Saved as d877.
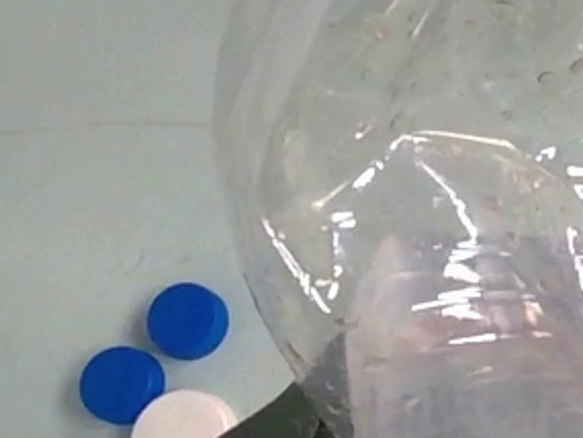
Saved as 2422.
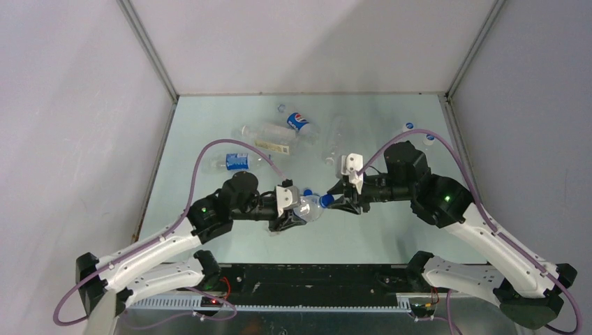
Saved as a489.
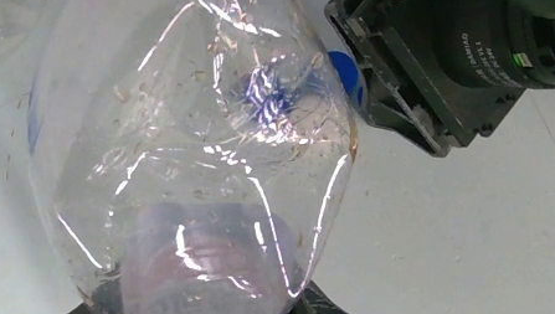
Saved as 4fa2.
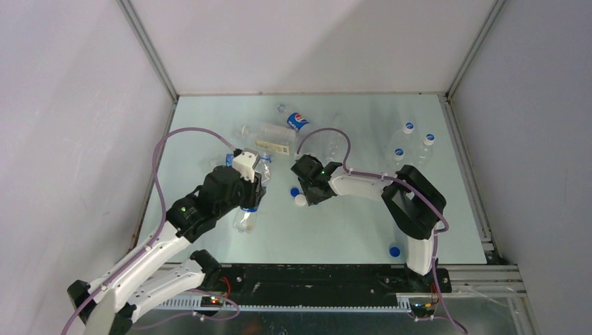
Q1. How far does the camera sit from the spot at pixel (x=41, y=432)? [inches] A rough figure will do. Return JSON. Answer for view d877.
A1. {"answer_in": 15}

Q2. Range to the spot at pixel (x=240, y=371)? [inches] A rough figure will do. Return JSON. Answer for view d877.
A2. {"answer_in": 14}

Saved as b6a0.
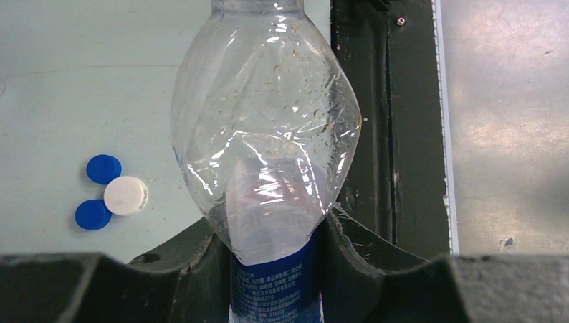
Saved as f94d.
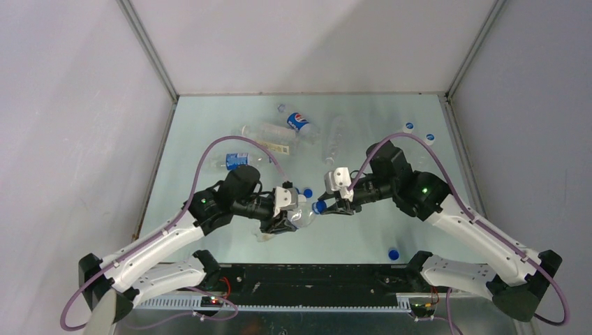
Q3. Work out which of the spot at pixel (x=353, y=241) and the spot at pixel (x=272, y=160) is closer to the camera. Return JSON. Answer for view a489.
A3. {"answer": "spot at pixel (x=272, y=160)"}

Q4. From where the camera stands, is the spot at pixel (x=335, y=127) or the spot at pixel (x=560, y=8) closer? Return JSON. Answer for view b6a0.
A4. {"answer": "spot at pixel (x=335, y=127)"}

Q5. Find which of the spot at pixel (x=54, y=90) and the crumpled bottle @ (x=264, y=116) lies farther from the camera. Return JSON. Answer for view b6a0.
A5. {"answer": "spot at pixel (x=54, y=90)"}

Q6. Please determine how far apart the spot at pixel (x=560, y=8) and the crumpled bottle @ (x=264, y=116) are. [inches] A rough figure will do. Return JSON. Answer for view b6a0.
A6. {"answer_in": 19}

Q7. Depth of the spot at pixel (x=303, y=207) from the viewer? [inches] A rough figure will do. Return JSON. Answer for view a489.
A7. {"answer_in": 4}

